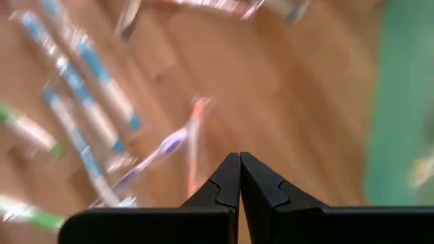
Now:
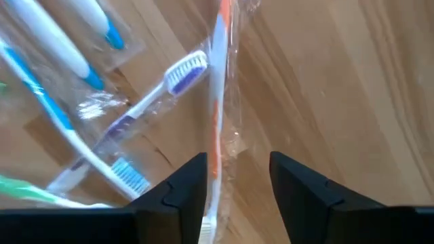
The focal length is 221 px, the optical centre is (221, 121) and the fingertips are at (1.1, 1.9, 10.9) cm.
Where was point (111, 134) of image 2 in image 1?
[124, 181]
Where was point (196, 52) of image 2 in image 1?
[180, 131]
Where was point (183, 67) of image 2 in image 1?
[171, 139]
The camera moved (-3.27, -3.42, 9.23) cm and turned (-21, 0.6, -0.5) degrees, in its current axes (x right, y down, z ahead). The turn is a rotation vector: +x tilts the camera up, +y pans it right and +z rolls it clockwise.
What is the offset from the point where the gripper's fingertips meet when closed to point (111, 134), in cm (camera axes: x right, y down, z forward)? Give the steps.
In image 1: (124, 181)
Lens distortion: small
Without the rotation = (124, 181) rotated by (21, -0.6, 0.5) degrees = (124, 98)
Shift in y = 98 - 134 = -36 px
Pixels from centre = 98 - 121 = -23 px
Depth = (focal length · move down - pixels from centre · move ahead) / shift = (221 · (-3.42) - (-23) · 9.23) / (-36) = (-755.82 - (-212.29)) / (-36) = -543.53 / (-36) = 15.1 cm
Right of the camera = (x - centre x) · depth / focal length = (111 - 221) · 15.1 / 221 = -7.5 cm
Down from the camera = (y - centre y) · depth / focal length = (134 - 121) · 15.1 / 221 = 0.9 cm
From the fingertips = (right, down, depth) - fingertips = (-7.5, 0.9, 15.1) - (1.1, 1.9, 10.9) = (-8.6, -1.0, 4.2) cm
Between the fingers? no
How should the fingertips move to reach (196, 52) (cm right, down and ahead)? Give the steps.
In image 1: (180, 131)
Lens distortion: small, but the parallax is too slight for a reliable depth
Depth by eye ≈ 14.0 cm
Right of the camera = (x - centre x) · depth / focal length = (196 - 221) · 14.0 / 221 = -1.6 cm
Down from the camera = (y - centre y) · depth / focal length = (52 - 121) · 14.0 / 221 = -4.4 cm
From the fingertips = (right, down, depth) - fingertips = (-1.6, -4.4, 14.0) - (1.1, 1.9, 10.9) = (-2.7, -6.3, 3.1) cm
Between the fingers? no
